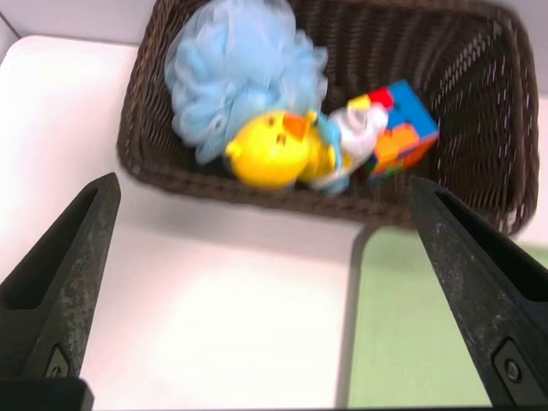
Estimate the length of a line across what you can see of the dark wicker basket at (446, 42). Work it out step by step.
Actual size: about 30.4 cm
Opposite edges: (130, 79), (536, 123)
Size in the image = sqrt((536 - 130)^2 + (123 - 79)^2) = 408 px
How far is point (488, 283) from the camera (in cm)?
8.2
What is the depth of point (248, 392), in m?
0.323
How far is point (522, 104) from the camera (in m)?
0.285
